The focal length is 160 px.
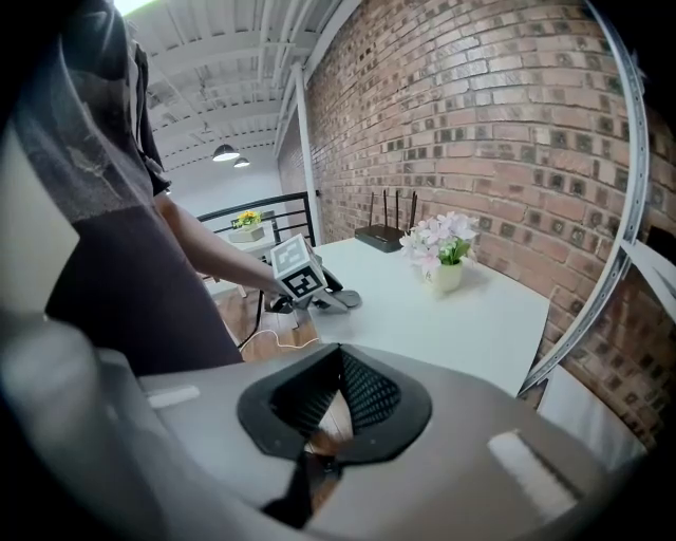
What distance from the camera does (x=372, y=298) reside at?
0.396 m

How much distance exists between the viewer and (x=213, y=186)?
3.616 meters

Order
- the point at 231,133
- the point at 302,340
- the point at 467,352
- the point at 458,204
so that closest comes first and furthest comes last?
the point at 467,352, the point at 458,204, the point at 302,340, the point at 231,133

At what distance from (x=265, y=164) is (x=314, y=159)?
12.053ft

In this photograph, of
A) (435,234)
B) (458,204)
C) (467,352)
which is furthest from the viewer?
(458,204)

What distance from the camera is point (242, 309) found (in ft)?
4.924

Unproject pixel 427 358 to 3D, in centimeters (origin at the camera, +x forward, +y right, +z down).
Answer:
(23.7, 14.8, 16.3)

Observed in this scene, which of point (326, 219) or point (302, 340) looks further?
point (326, 219)

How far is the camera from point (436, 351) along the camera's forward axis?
24.5 centimetres

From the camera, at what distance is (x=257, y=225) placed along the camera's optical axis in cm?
104.9

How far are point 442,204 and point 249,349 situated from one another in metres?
1.531

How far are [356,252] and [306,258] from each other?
438 mm

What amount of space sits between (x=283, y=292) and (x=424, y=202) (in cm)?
68.2

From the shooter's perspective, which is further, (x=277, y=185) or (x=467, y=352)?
(x=277, y=185)

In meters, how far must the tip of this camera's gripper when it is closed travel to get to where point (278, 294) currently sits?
0.225

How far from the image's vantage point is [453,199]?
509mm

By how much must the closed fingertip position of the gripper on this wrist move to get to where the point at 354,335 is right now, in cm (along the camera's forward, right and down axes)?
(19.6, 3.1, 8.6)

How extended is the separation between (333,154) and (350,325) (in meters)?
1.475

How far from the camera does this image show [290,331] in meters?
1.221

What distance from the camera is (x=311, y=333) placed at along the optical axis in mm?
1191

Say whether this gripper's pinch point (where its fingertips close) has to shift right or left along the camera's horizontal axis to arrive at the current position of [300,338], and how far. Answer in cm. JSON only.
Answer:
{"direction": "left", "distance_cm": 31.5}

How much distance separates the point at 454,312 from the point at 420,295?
0.093 metres

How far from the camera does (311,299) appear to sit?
0.934 feet

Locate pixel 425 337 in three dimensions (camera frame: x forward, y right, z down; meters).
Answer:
(0.275, 0.161, 0.140)

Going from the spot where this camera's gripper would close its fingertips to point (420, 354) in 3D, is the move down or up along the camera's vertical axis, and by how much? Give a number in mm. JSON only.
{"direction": "down", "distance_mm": 105}

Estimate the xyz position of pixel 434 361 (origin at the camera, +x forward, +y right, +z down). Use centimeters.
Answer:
(22.9, 15.9, 16.6)
